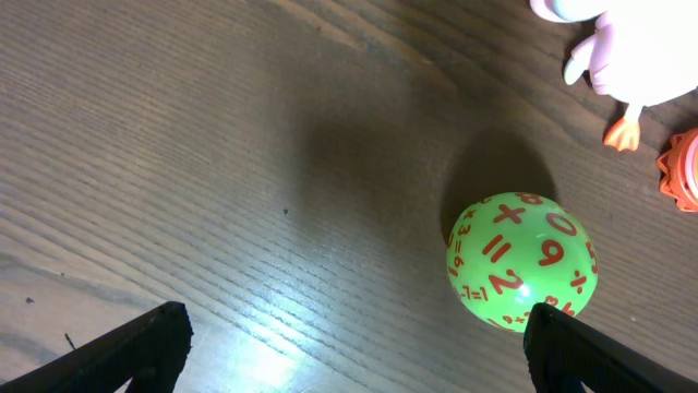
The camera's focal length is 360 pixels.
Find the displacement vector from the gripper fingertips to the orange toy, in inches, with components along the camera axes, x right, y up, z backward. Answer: (7.2, 2.1, -3.9)
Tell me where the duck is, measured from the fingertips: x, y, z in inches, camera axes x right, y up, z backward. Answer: (5.6, 4.1, -3.1)
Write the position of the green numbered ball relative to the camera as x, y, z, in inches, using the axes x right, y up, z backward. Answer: (2.7, -1.1, -5.7)
